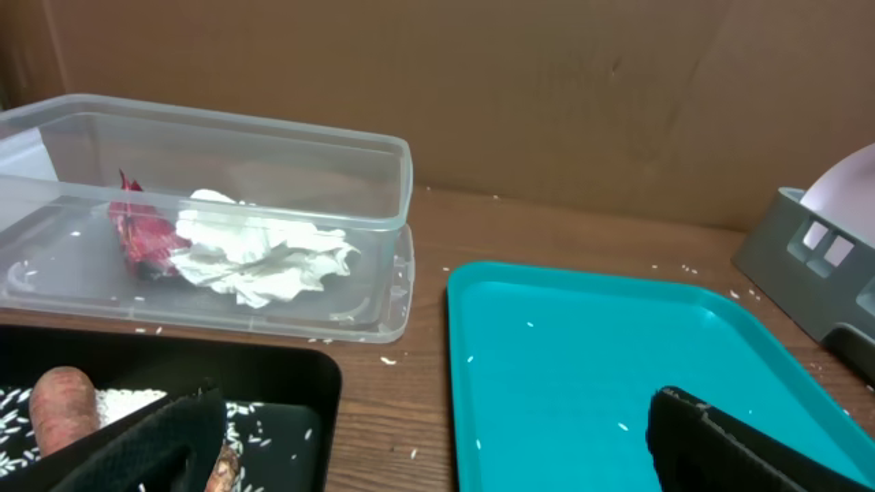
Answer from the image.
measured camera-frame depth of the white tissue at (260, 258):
32.4 centimeters.
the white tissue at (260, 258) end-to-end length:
12.8 centimeters.
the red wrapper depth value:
31.0 centimeters.
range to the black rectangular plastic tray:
26.8 centimeters.
